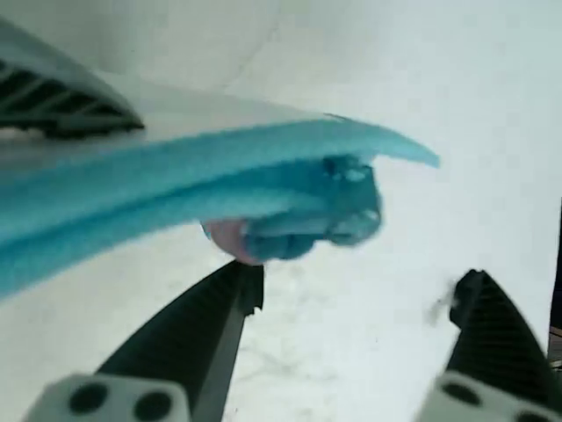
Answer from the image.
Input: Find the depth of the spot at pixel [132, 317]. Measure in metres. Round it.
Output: around 0.26 metres
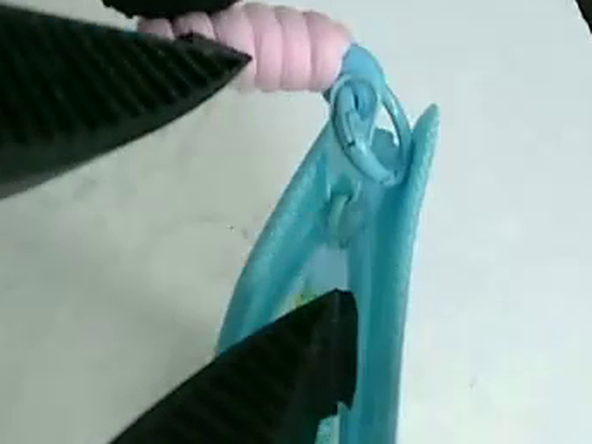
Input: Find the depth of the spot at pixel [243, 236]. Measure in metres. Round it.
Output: around 0.35 metres
